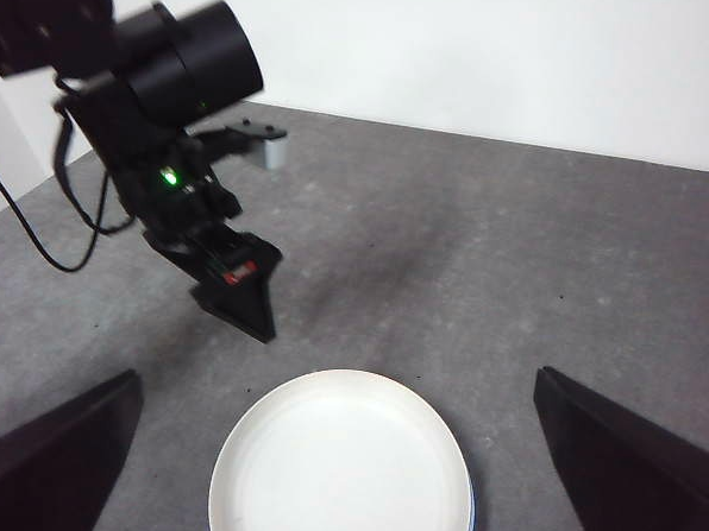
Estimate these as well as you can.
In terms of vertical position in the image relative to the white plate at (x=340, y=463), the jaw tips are further up.
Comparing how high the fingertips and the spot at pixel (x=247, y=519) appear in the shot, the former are higher.
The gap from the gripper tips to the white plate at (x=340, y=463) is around 36.5cm.
